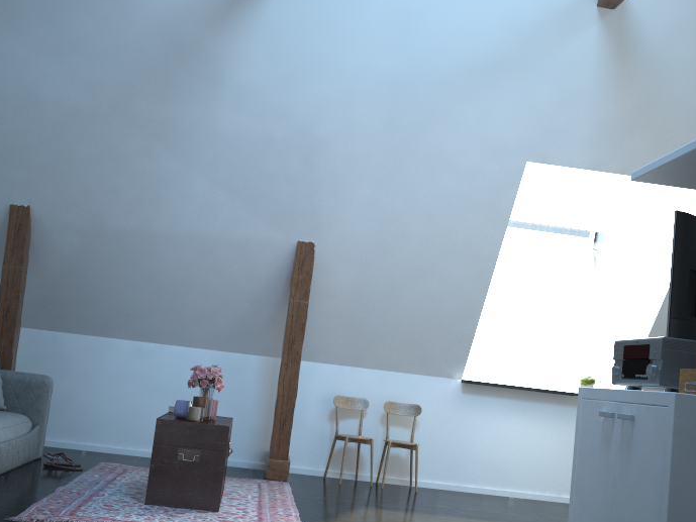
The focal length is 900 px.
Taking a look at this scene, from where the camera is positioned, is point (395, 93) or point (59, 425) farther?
point (59, 425)

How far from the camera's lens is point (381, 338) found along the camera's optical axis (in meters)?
7.58

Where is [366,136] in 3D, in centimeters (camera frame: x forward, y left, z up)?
(655, -13, 91)

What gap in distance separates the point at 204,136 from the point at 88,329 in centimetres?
211

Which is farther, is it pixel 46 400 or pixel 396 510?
pixel 46 400

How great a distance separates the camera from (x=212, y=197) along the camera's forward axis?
22.4 feet

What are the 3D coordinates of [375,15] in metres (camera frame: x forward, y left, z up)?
(6.05, -0.18, 1.66)

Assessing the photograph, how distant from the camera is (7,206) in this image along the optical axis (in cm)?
685

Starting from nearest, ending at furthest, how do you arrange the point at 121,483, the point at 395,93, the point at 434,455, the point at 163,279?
the point at 121,483
the point at 395,93
the point at 163,279
the point at 434,455

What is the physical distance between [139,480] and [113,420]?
1547 mm

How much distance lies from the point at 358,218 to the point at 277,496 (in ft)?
7.17

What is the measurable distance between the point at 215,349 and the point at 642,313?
3678 mm

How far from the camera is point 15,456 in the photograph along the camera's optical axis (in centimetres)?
582

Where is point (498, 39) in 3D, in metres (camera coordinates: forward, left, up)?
(6.15, -1.03, 1.51)

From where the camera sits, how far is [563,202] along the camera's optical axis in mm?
7879

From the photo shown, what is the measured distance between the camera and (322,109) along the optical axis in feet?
21.1

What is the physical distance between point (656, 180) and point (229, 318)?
4.37 m

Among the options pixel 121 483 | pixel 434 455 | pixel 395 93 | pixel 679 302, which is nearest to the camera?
pixel 679 302

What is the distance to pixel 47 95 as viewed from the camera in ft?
20.8

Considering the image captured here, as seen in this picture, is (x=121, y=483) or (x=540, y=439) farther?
(x=540, y=439)

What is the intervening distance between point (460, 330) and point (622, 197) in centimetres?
174

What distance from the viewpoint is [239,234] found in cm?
700

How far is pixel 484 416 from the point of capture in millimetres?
7818
